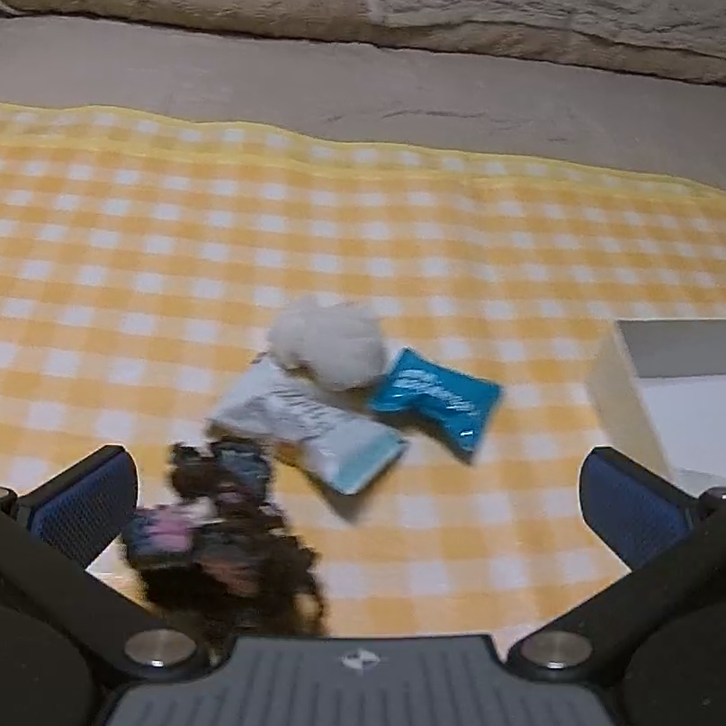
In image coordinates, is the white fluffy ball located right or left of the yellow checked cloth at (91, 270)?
right
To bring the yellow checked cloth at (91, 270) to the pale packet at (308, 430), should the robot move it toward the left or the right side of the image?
right
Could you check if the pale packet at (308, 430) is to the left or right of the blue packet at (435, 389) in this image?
left
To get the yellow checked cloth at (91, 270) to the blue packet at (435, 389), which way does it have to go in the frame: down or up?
down
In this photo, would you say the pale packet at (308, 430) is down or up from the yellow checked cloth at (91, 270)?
down
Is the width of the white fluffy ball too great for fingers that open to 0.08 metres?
no
